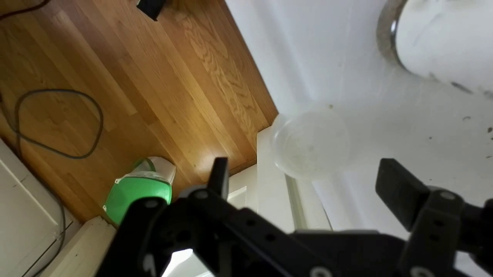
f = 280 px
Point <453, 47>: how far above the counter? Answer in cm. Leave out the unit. 6.3
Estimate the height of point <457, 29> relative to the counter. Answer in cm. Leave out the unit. 6.3
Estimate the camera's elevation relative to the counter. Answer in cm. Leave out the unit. 16.5
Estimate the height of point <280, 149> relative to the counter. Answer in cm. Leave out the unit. 1.6
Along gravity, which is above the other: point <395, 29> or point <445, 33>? point <445, 33>
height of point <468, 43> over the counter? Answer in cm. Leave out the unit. 7.0
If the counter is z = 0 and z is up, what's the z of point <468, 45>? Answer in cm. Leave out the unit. 7.0
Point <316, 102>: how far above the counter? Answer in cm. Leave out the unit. 0.0
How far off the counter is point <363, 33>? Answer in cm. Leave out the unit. 0.0
